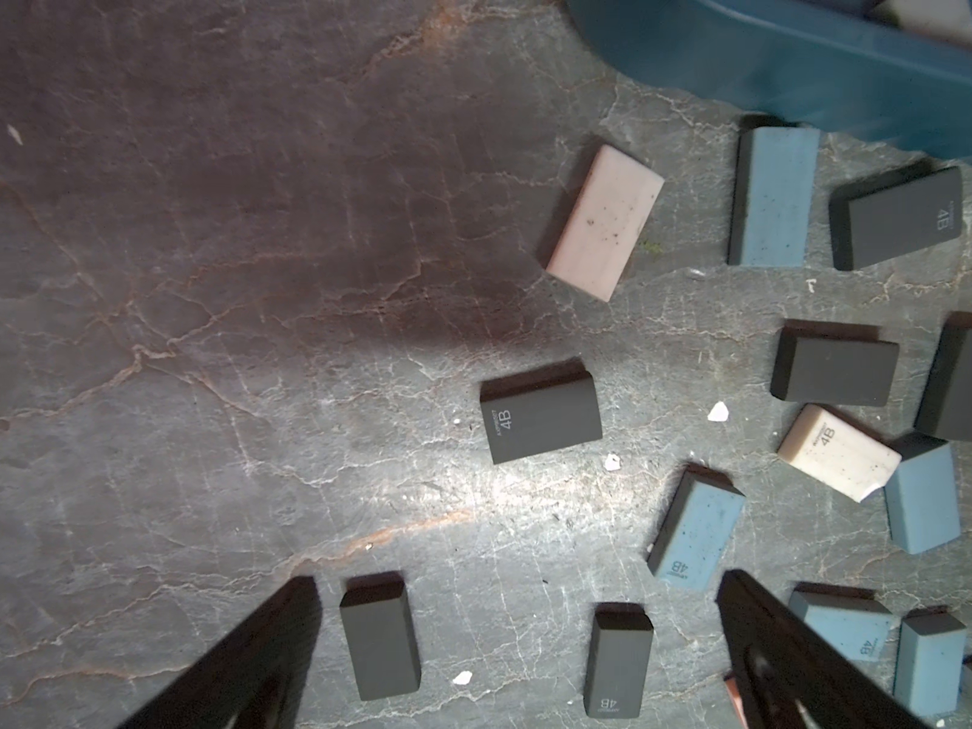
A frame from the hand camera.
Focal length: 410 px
With respect to the gripper tips, the lateral displacement of the white eraser at (828,449) is 12.8 centimetres to the right.
Looking down the gripper's axis, the fingertips are behind the dark grey eraser at (621,631) by 4.7 centimetres.
The left/right gap between the gripper fingers and the dark grey eraser at (621,631) measures 4.5 centimetres to the right.
The lateral correction needed for the blue eraser at (779,150) is to the right.
To be level with the white eraser at (828,449), the gripper must still advance 7.2 centimetres.
